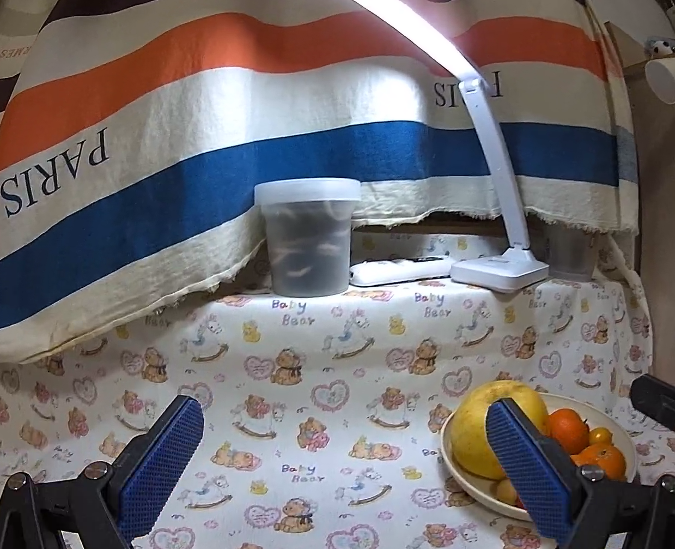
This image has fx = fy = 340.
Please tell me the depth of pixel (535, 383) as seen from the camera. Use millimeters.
The camera is 327 mm from pixel (535, 383).
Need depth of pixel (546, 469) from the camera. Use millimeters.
Pixel (546, 469) sits about 61 mm away.
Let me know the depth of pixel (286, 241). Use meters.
0.300 m, roughly.
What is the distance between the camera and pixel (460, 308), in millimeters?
Pixel (460, 308) sits about 314 mm away.
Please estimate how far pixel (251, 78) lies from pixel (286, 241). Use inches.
About 6.7 in, straight-line.
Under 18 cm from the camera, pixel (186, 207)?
no
